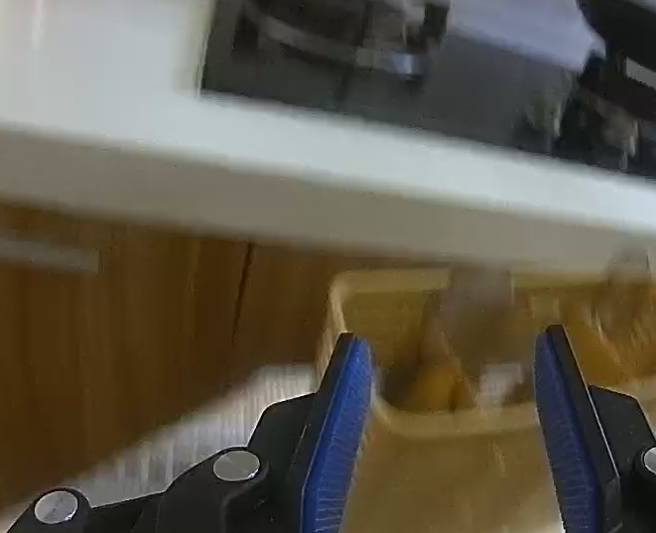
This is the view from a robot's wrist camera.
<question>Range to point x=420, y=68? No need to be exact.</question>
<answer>61 centimeters</answer>
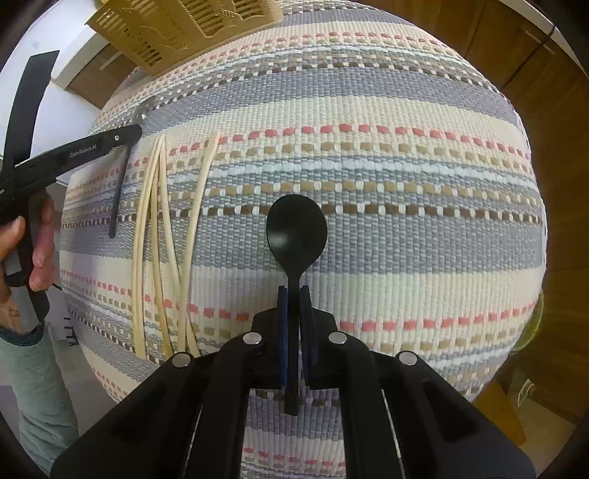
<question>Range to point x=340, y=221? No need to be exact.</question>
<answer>13 centimeters</answer>
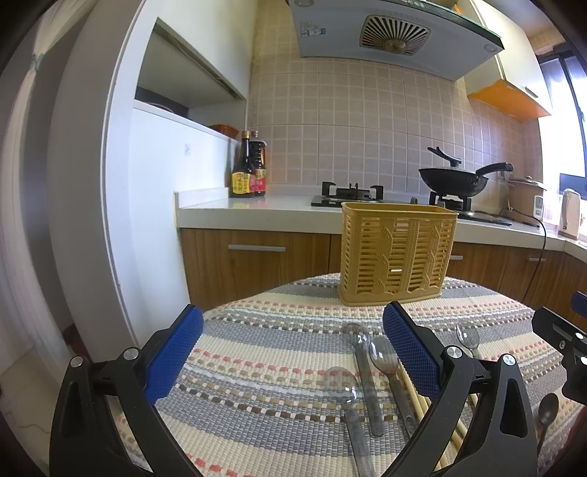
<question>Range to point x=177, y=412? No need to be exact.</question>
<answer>14 centimeters</answer>
